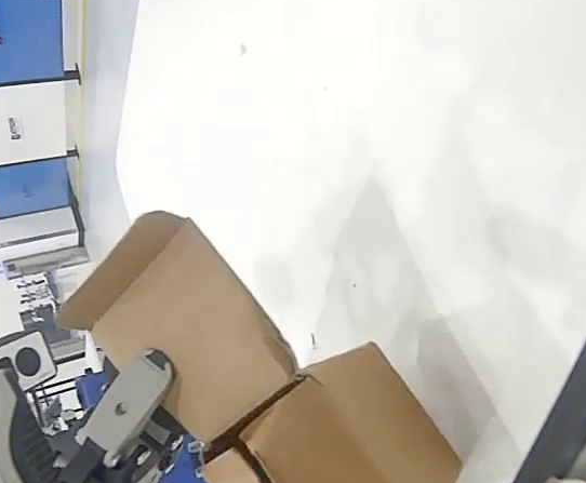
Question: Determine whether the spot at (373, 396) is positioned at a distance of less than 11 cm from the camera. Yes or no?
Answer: No

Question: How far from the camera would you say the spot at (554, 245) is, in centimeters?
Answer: 19.5 cm

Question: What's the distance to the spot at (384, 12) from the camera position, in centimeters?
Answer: 25.8 cm

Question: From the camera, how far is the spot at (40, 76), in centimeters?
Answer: 444.7 cm

